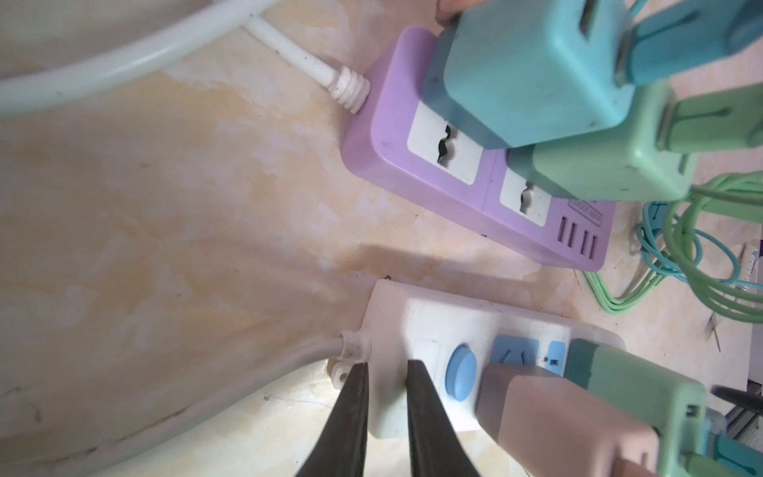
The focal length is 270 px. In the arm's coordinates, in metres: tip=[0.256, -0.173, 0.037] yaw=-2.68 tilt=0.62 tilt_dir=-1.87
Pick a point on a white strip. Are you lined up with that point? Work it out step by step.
White strip: pixel (454, 318)
Going straight down, the gripper lands at: (382, 379)
Error right in the picture ≈ 0.032 m
Error up in the picture ≈ 0.015 m
Picture right, in the arm's axes = (cos(yaw), sin(yaw)) = (cos(-2.68), sin(-2.68)) = (-0.895, -0.445)
Picture up, in the arm's axes = (-sin(yaw), cos(yaw)) = (0.445, -0.895)
Move = error right × picture right + error up × picture up = 0.032 × (-0.895, -0.445) + 0.015 × (0.445, -0.895) = (-0.022, -0.028) m
New position = tip + move = (0.256, -0.173) + (-0.022, -0.028) = (0.234, -0.201) m
Distance to move = √((-0.022)² + (-0.028)²) = 0.036 m
Lined up (within 0.02 m)? 0.036 ≥ 0.02, so no
